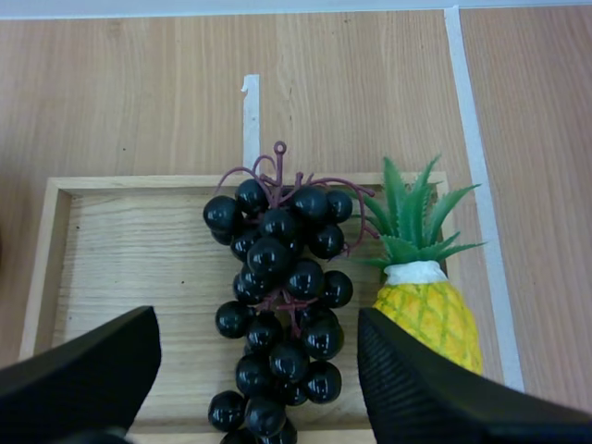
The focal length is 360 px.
Prompt: pineapple visible?
Response: Yes

Prompt: How much distance lies between the point at (2, 138) and the grapes located at (278, 301), point to point? Answer "not visible" if you can't see it.
Response: 24.4 centimeters

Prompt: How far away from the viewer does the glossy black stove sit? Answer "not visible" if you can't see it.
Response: not visible

Prompt: Estimate the distance from the camera to the point at (233, 67).
Response: 27.9 centimeters

Prompt: Pick the nearer of the point at (415, 50) and the point at (70, 205).
Response: The point at (70, 205)

